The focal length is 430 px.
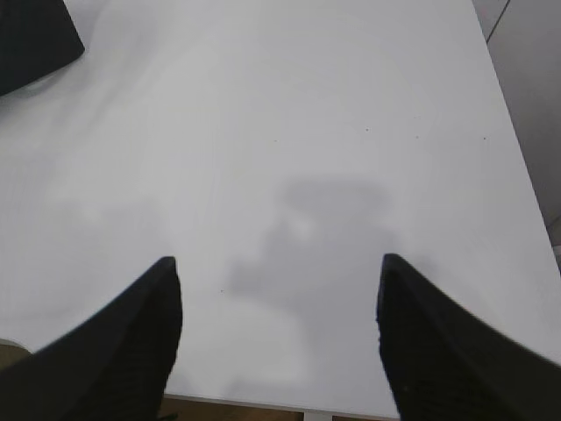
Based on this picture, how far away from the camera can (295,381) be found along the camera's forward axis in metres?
0.332

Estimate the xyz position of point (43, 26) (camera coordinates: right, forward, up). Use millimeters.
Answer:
(-240, 436, 169)

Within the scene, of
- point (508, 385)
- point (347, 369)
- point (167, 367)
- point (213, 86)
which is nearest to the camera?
point (508, 385)

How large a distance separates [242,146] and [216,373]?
22.5 centimetres

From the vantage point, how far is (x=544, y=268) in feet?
1.330

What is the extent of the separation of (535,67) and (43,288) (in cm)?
72.9

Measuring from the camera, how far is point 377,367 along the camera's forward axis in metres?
0.342

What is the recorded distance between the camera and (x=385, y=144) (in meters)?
0.475

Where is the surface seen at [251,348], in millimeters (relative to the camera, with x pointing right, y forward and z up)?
(-25, 342, -122)

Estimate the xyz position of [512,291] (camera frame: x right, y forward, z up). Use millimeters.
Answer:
(206, 389, -87)

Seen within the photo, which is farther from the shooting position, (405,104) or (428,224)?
(405,104)

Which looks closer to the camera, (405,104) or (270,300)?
(270,300)

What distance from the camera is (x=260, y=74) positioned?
0.522 m

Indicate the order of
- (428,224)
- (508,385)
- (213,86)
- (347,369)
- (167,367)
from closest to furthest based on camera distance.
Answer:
(508,385), (167,367), (347,369), (428,224), (213,86)

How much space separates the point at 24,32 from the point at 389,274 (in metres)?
0.456

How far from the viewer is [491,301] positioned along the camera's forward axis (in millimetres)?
382

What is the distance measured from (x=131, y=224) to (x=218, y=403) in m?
0.172

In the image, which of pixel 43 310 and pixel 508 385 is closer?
pixel 508 385

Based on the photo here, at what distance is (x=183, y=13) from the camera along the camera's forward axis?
0.575 m

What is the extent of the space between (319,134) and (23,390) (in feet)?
1.412

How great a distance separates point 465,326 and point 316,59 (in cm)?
50.4

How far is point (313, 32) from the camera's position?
0.576 meters

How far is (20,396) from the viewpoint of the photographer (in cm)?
6.2
